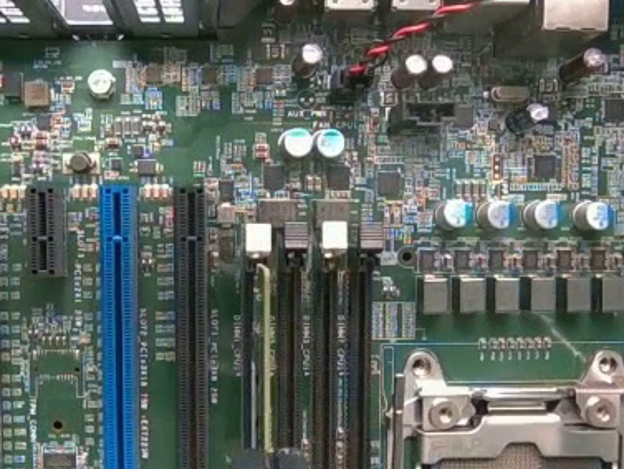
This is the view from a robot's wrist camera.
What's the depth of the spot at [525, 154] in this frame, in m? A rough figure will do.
From the viewpoint of this photo, the spot at [525, 154] is 0.20 metres away.
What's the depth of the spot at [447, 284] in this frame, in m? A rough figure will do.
From the viewpoint of this photo, the spot at [447, 284] is 0.19 metres away.
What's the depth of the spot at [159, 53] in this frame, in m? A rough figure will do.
From the viewpoint of this photo, the spot at [159, 53] is 0.18 metres away.
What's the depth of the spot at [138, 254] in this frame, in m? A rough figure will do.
From the viewpoint of this photo, the spot at [138, 254] is 0.18 metres away.
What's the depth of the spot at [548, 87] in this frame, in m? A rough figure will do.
From the viewpoint of this photo, the spot at [548, 87] is 0.20 metres away.
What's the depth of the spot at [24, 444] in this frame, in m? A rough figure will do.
From the viewpoint of this photo, the spot at [24, 444] is 0.18 metres away.
